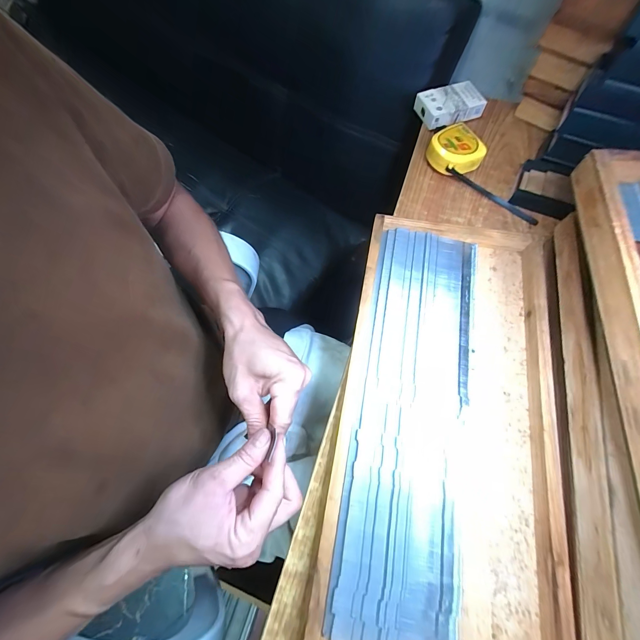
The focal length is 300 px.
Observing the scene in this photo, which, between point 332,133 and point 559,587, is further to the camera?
point 332,133

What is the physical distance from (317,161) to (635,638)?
1.042 meters

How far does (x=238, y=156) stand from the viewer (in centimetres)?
109.5

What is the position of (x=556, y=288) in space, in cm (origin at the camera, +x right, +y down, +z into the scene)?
(26.8, -3.6, 33.6)

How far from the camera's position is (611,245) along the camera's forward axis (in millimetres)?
230

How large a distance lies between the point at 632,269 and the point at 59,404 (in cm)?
40.9

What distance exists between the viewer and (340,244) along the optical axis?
0.874m

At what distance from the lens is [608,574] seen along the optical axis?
21.1 cm

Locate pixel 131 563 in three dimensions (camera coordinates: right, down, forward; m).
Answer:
(-0.140, 0.180, 0.219)

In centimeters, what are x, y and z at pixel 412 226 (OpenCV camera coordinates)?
(11.7, -11.7, 37.2)

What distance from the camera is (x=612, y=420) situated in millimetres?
231

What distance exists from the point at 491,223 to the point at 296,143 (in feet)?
2.390

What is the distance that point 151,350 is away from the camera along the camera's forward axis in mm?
272

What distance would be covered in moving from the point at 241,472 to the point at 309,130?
0.882 m

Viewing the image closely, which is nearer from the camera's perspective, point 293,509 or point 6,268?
point 6,268

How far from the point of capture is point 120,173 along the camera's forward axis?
261 mm

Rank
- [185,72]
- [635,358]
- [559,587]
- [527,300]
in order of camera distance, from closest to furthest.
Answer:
[635,358] < [559,587] < [527,300] < [185,72]

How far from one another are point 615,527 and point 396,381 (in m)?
0.184

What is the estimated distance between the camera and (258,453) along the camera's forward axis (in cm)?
26.7

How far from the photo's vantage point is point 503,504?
27.3 cm

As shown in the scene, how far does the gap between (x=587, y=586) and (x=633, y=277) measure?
23.3 cm

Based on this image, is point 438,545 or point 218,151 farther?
point 218,151

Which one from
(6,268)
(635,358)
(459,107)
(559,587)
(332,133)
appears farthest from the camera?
(332,133)
